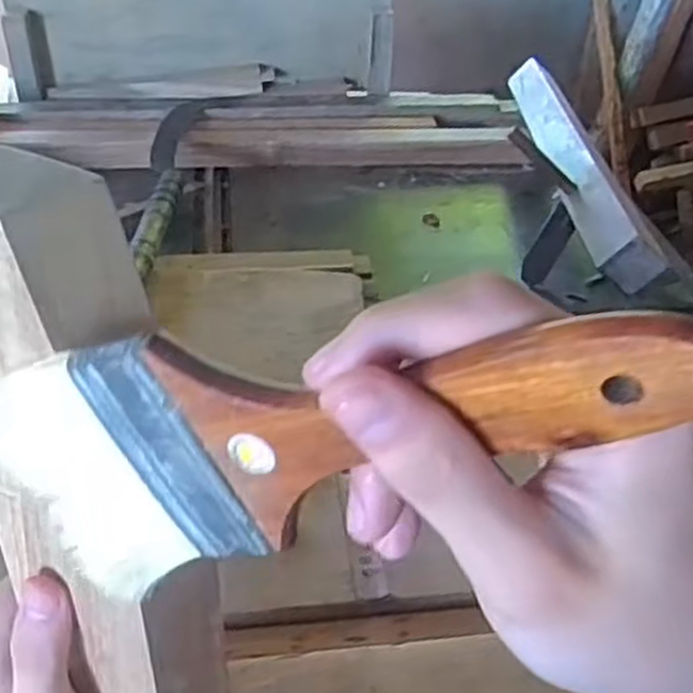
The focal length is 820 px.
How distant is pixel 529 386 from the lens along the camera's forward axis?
0.551 ft

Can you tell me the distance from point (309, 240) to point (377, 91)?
1.337 ft

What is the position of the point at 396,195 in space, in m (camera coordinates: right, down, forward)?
(0.069, -0.208, 1.130)

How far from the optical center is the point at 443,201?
1.103 m

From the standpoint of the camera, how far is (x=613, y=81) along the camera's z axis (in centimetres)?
261.5

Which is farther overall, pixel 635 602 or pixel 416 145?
pixel 416 145

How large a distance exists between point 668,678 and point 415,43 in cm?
247.4

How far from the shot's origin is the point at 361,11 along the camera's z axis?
4.115ft

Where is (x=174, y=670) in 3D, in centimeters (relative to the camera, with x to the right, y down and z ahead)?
(-6.0, 11.4, 29.1)

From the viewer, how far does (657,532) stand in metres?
0.181

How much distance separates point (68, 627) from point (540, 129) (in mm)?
949

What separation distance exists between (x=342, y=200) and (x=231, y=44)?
1.174 feet

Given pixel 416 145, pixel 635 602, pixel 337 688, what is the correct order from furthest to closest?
pixel 416 145, pixel 337 688, pixel 635 602

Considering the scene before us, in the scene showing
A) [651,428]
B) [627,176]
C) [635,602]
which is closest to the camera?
[651,428]

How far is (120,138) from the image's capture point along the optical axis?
1224 mm

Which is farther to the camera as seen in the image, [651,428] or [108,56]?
[108,56]

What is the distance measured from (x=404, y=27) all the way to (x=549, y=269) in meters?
1.719

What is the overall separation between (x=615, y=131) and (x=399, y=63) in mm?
730

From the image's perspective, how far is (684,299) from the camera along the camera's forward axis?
96.1 centimetres

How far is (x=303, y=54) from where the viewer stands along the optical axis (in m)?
1.290

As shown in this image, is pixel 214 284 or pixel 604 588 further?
pixel 214 284

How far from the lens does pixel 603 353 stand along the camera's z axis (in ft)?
0.517

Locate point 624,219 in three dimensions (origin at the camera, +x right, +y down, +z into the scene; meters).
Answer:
(0.280, -0.128, 0.819)
